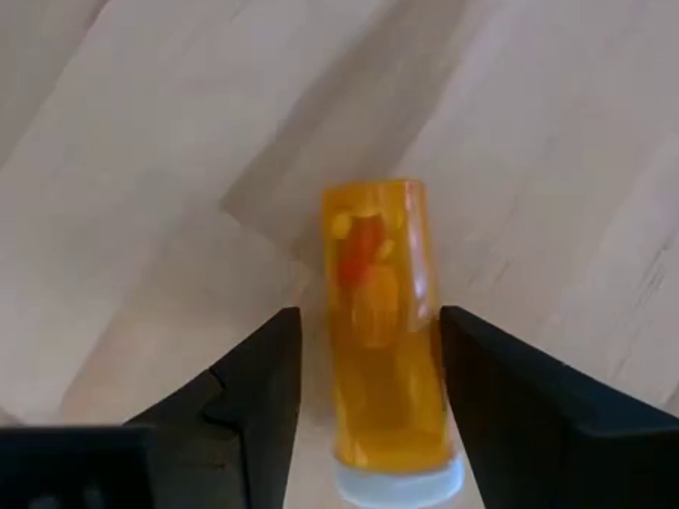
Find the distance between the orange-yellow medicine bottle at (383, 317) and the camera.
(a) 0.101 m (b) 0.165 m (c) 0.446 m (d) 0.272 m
a
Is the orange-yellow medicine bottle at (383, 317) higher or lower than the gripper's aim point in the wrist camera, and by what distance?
Up 0.006 m.
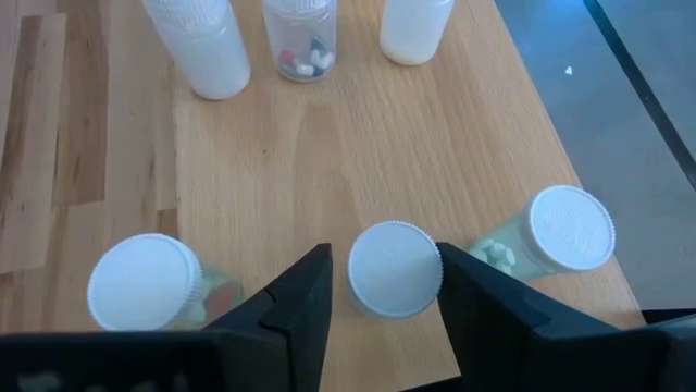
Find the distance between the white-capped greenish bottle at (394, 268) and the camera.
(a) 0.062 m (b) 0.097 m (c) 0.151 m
b
